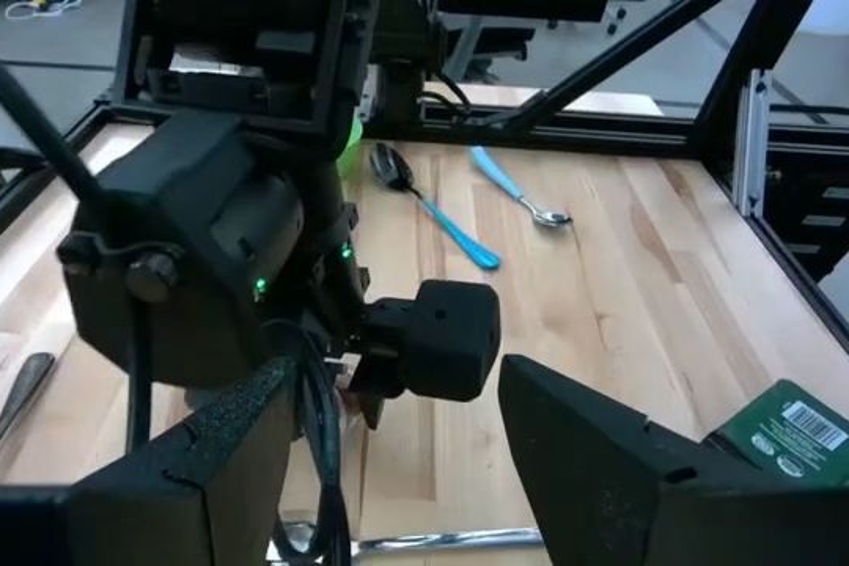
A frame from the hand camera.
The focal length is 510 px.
<question>Depth to the teal-handled spoon at pixel (390, 170), please.
Options: 53.2 centimetres | 37.3 centimetres</question>
<answer>53.2 centimetres</answer>
